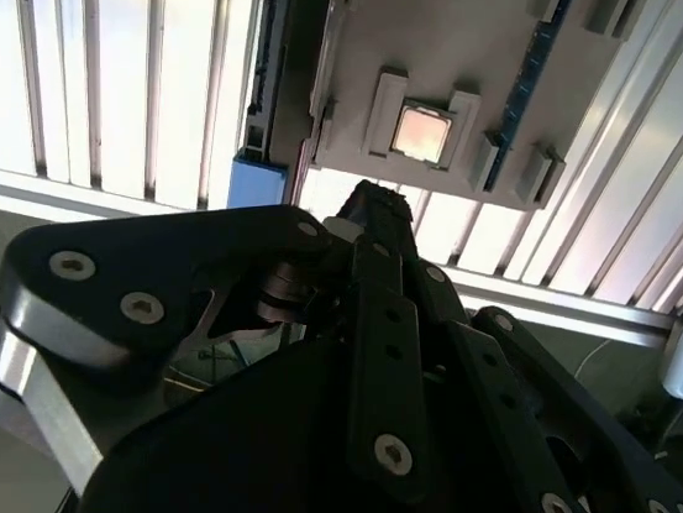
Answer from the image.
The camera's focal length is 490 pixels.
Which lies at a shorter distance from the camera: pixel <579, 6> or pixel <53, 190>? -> Pixel <579, 6>
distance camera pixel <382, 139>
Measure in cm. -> 32.1 centimetres
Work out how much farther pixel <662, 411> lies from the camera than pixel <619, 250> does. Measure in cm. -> 128.0 centimetres
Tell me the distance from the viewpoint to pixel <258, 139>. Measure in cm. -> 18.0 centimetres
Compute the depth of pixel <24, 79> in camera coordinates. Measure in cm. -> 32.4 centimetres
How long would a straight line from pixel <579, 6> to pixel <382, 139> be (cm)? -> 13.8 centimetres
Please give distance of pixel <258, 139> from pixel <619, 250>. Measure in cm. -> 32.4 centimetres
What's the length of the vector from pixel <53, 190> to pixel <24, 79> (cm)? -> 8.2 centimetres
